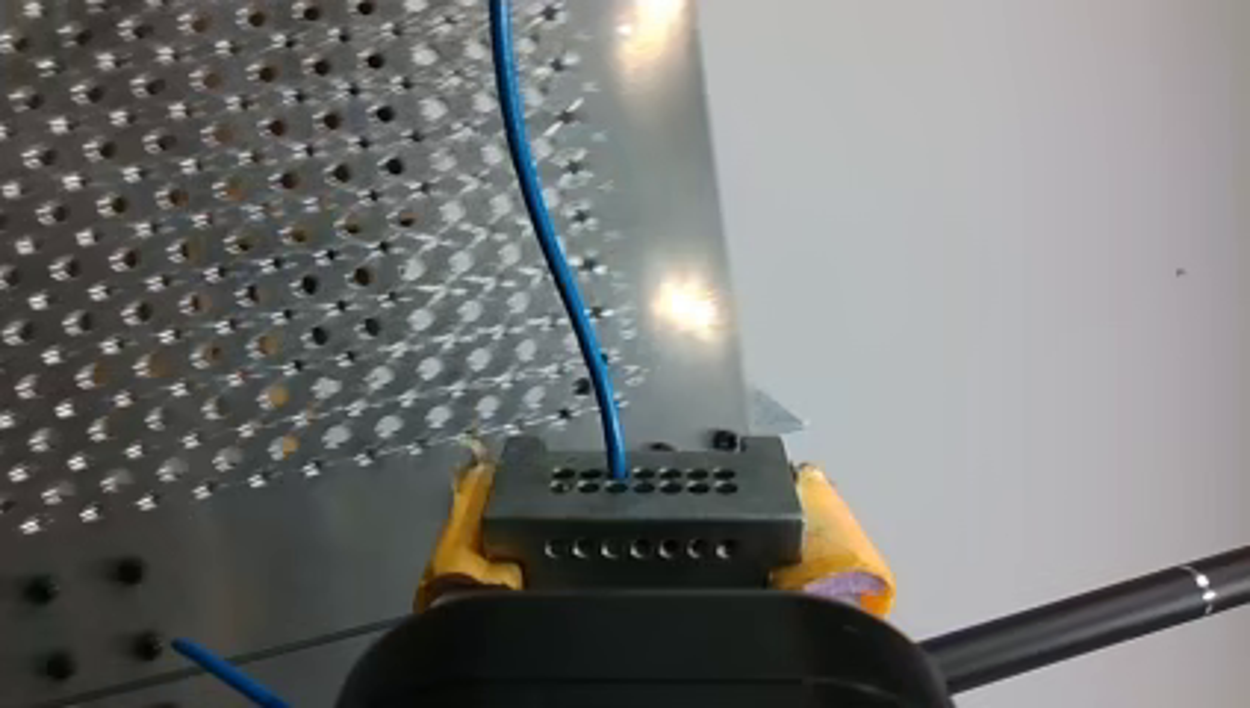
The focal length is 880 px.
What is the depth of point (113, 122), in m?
0.324
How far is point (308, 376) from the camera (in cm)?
34.7
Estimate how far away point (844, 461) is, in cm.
43.3
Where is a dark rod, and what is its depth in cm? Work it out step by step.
Location: (1012, 644)
Edge pixels: (1085, 593), (1101, 646)
Apparent size = sqrt((1101 - 1085)^2 + (646 - 593)^2) = 55 px
Real size: about 2.8 cm
Depth = focal length * real size / apparent size = 880 * 2.8 / 55 = 44.8 cm
